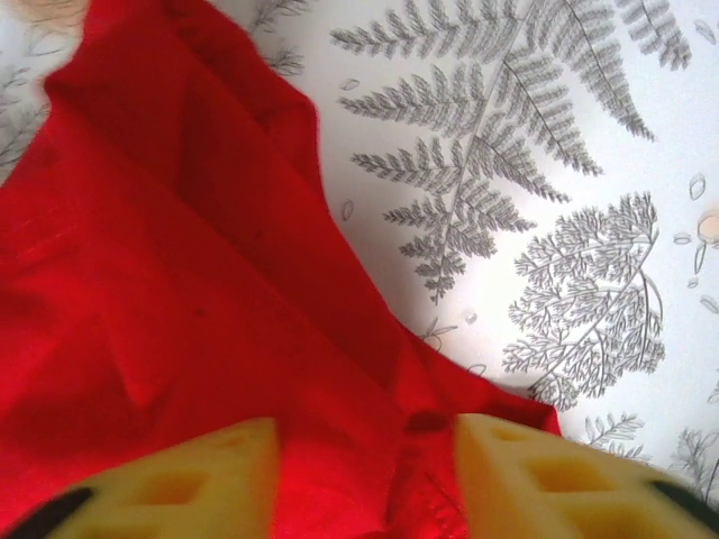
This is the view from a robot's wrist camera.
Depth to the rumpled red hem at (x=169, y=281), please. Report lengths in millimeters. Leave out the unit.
104
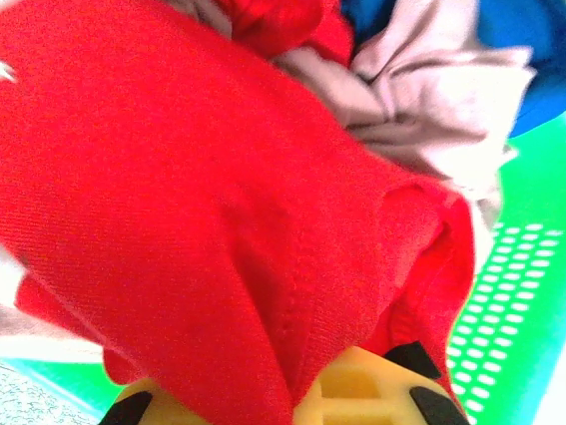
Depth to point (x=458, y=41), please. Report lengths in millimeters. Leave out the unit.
160
